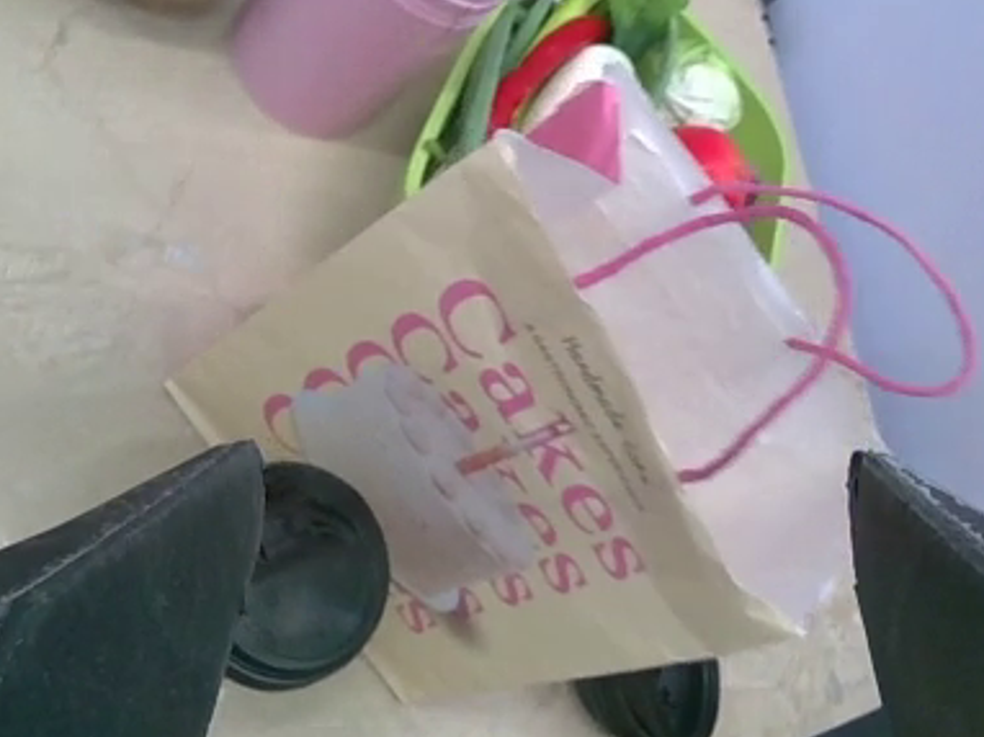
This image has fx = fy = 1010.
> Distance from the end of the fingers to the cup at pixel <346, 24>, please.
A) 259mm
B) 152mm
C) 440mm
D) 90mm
C) 440mm
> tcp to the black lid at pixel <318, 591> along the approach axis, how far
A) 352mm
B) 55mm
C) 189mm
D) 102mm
D) 102mm
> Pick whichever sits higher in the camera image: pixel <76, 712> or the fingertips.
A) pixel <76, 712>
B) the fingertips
B) the fingertips
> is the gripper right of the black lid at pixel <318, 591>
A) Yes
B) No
A) Yes
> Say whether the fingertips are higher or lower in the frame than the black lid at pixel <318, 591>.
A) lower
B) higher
B) higher
